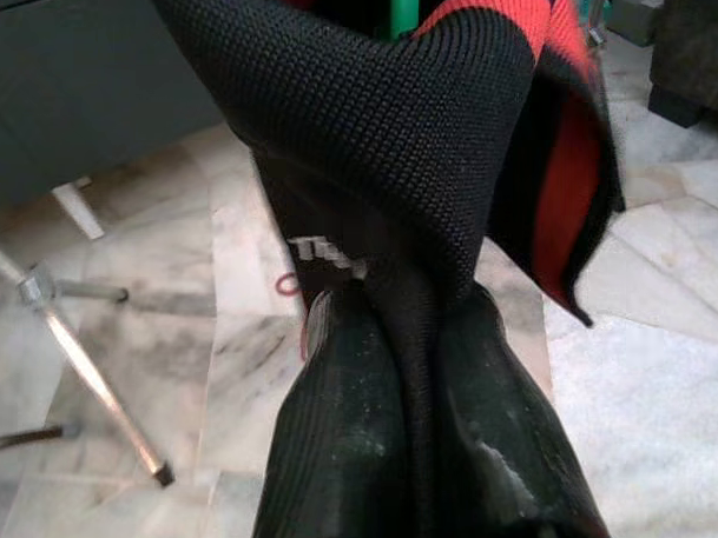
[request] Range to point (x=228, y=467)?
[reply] 78.7 centimetres from the camera.
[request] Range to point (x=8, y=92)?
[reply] 82.9 centimetres from the camera.
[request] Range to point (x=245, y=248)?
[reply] 109.5 centimetres from the camera.
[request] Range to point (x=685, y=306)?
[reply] 87.8 centimetres from the camera.
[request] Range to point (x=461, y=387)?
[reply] 6.0 centimetres from the camera.
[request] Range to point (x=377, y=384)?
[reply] 6.1 centimetres from the camera.
